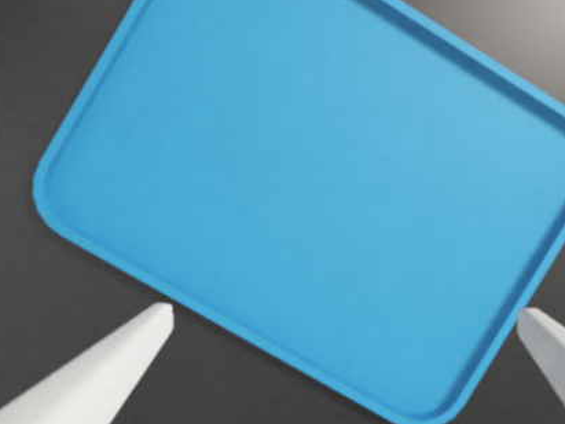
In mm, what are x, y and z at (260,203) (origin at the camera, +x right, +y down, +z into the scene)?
(-12, -5, 308)

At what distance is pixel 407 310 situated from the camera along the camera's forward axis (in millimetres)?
314

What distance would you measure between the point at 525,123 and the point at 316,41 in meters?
0.131

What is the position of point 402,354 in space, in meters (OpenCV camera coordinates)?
(0.071, 0.085, 0.317)

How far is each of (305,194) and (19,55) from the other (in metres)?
0.177

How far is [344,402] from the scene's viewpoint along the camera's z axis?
1.064 ft

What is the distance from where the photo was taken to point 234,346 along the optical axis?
12.66 inches

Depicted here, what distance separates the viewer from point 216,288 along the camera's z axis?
315 mm

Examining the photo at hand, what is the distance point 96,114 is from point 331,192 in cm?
13.9

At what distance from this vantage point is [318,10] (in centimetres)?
29.5

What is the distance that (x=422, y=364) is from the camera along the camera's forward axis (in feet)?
1.042

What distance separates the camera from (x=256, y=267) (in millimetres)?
313

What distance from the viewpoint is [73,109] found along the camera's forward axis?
0.295 m
